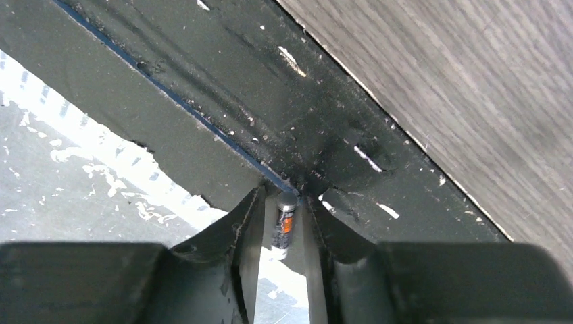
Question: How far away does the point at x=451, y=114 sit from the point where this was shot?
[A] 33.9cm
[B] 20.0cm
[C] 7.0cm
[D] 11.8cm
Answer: D

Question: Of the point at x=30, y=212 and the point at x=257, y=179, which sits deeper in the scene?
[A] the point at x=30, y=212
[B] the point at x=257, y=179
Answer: A

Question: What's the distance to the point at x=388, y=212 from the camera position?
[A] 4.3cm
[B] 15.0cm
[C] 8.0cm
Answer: B

